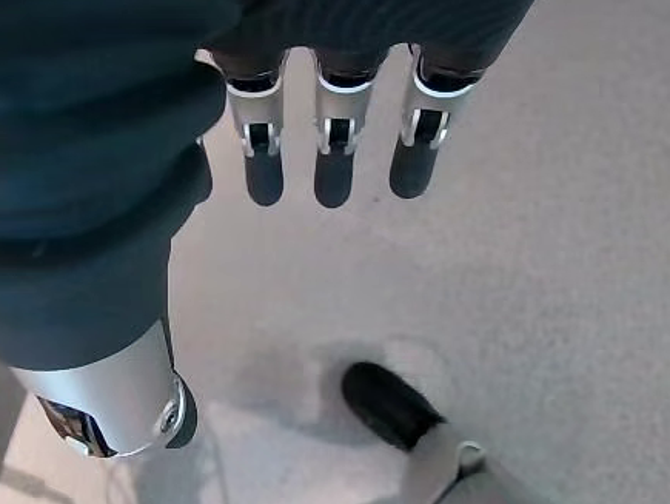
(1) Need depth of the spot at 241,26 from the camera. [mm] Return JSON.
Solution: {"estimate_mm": 95}
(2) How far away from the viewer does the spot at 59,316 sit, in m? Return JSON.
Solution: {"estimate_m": 0.087}
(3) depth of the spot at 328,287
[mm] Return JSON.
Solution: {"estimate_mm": 634}
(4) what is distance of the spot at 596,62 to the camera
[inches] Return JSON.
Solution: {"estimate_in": 28.0}
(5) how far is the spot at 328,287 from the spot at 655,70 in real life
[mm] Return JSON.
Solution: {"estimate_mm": 507}
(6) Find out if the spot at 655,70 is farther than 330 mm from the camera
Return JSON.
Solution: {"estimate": true}
